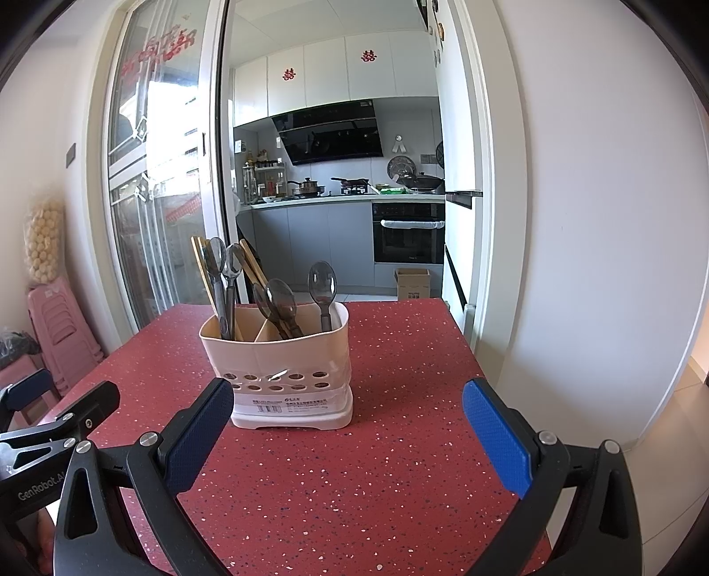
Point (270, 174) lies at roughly 240 cm from the camera.
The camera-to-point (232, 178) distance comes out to 220 cm.
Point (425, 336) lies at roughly 48 cm from the camera.
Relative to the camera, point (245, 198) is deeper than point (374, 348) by 185 cm.
